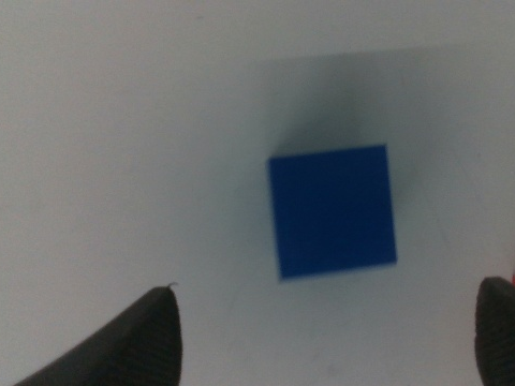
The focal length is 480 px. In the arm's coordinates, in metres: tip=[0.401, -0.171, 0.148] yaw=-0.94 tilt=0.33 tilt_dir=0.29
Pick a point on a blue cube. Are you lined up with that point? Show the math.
Blue cube: pixel (330, 210)
Spot straight below the gripper: (303, 251)
Gap right in the picture ≈ 0.012 m
Gap up in the picture ≈ 0.016 m
Picture right, in the arm's axes = (cos(yaw), sin(yaw)) = (cos(-0.94), sin(-0.94)) = (0.590, -0.808)
Picture up, in the arm's axes = (-sin(yaw), cos(yaw)) = (0.808, 0.590)
Move = gap right × picture right + gap up × picture up = 0.012 × (0.590, -0.808) + 0.016 × (0.808, 0.590) = (0.020, 0.000) m
Target = tip + move = (0.401, -0.171) + (0.020, 0.000) = (0.421, -0.171) m
Length of the move = √(0.020² + 0.000²) = 0.02000 m
Lined up (within 0.02 m)? 0.02000 ≥ 0.02, so no
